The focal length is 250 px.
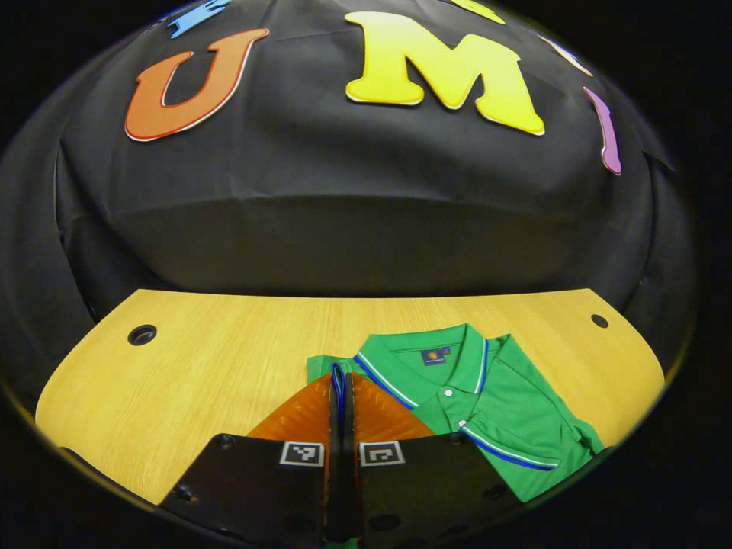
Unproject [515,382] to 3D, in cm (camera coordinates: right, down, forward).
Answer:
(16.6, 13.0, 20.3)

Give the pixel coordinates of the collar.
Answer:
(425, 358)

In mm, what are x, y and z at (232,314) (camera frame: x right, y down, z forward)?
(-187, 64, 301)

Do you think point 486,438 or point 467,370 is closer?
point 486,438

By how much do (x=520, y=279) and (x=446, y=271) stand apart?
16.8 centimetres

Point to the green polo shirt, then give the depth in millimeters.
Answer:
[505, 396], 188 millimeters

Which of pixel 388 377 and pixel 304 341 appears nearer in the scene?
pixel 388 377

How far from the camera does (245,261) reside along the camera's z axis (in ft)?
1.095

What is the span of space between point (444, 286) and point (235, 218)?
0.339 m

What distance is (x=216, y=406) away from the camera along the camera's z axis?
0.167 metres

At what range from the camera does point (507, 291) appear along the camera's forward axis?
40.6 cm

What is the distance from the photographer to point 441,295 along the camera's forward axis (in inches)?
15.54

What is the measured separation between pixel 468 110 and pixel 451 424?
427 mm

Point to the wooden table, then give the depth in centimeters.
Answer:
(200,366), 20.8 centimeters

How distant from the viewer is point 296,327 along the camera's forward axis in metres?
0.291

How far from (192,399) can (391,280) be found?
319mm

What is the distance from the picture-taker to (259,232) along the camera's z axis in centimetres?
31.2

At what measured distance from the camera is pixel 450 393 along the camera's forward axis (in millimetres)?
203

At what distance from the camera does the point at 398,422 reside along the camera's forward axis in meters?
0.091

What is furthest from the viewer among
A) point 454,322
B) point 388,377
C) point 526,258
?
point 526,258
